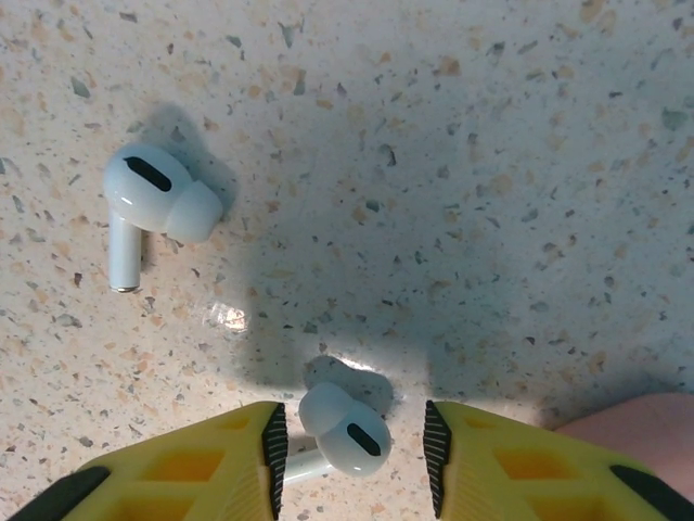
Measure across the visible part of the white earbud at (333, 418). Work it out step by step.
Actual span: about 1.9 cm
Edges: (330, 384), (338, 469)
Span in the image = sqrt((338 - 330)^2 + (469 - 384)^2) = 85 px
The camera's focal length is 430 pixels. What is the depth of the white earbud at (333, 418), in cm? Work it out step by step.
Distance = focal length * actual span / span in the image = 430 * 1.9 / 85 = 9.6 cm
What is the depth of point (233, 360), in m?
0.102
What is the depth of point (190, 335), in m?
0.101
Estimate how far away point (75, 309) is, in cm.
10.1
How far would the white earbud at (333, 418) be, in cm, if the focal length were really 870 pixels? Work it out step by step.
Distance = focal length * actual span / span in the image = 870 * 1.9 / 85 = 19.4 cm
